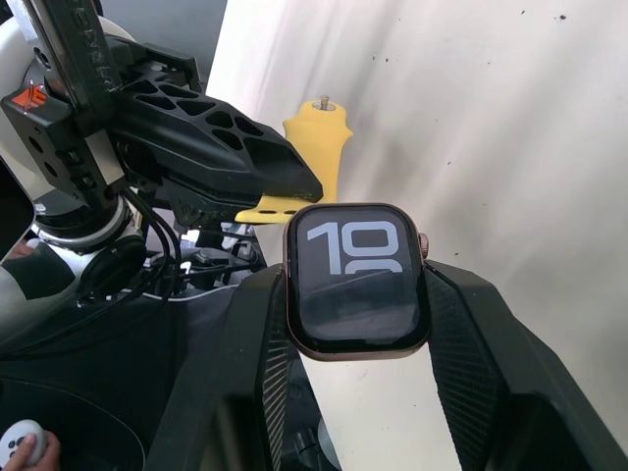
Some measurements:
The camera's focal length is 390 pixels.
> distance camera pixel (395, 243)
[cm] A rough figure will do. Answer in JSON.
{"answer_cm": 10}
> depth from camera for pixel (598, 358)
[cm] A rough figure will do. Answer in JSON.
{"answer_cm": 9}
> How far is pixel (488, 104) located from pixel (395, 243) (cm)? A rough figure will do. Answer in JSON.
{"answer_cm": 7}
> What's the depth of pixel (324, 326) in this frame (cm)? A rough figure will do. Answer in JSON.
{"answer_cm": 9}
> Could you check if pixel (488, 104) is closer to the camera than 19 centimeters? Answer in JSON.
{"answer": true}
